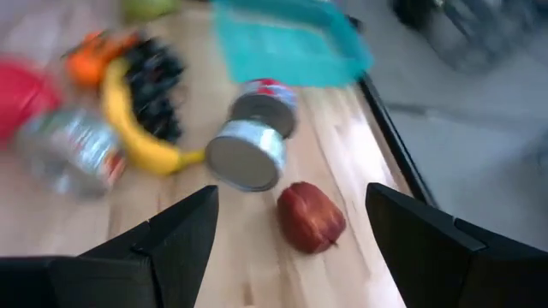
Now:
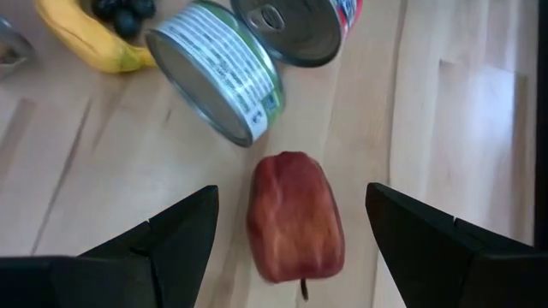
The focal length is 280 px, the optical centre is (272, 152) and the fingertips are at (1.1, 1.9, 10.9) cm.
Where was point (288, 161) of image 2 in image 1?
[298, 186]
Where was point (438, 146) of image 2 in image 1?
[354, 167]
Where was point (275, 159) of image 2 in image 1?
[291, 187]
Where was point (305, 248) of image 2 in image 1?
[328, 220]
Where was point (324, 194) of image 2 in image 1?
[322, 194]
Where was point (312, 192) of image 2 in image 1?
[316, 195]
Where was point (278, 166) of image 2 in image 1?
[294, 189]
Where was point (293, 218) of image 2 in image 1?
[315, 208]
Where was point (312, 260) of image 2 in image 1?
[334, 224]
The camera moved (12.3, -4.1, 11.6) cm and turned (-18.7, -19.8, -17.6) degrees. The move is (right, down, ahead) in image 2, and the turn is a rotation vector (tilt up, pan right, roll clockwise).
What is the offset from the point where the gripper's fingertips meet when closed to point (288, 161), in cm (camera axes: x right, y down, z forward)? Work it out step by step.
In image 1: (298, 186)
Lens distortion: small
Corrected for the turn = (298, 186) rotated by (18.7, 19.8, 17.6) degrees = (405, 116)
Disparity in x = 405 - 288 = 117 px
Pixels from centre = 405 - 272 = 133 px
Depth = (focal length * move right - pixels from centre * move ahead) / disparity = (280 * 12.3 - 133 * 11.6) / 117 = (3444 - 1542.8) / 117 = 1901.2 / 117 = 16.2 cm
Right of the camera = (x - centre x) * depth / focal length = (288 - 272) * 16.2 / 280 = 0.9 cm
Down from the camera = (y - centre y) * depth / focal length = (161 - 152) * 16.2 / 280 = 0.5 cm
Offset = (right, down, depth) - fingertips = (0.9, 0.5, 16.2) - (1.1, 1.9, 10.9) = (-0.2, -1.4, 5.3) cm
Between the fingers? no
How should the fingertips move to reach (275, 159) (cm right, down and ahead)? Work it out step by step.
In image 1: (291, 187)
Lens distortion: small
Corrected for the turn = (291, 187) rotated by (18.7, 19.8, 17.6) degrees = (397, 115)
Disparity in x = 397 - 275 = 122 px
Pixels from centre = 397 - 272 = 125 px
Depth = (focal length * move right - pixels from centre * move ahead) / disparity = (280 * 12.3 - 125 * 11.6) / 122 = (3444 - 1450) / 122 = 1994 / 122 = 16.3 cm
Right of the camera = (x - centre x) * depth / focal length = (275 - 272) * 16.3 / 280 = 0.2 cm
Down from the camera = (y - centre y) * depth / focal length = (159 - 152) * 16.3 / 280 = 0.4 cm
Offset = (right, down, depth) - fingertips = (0.2, 0.4, 16.3) - (1.1, 1.9, 10.9) = (-0.9, -1.5, 5.4) cm
Between the fingers? no
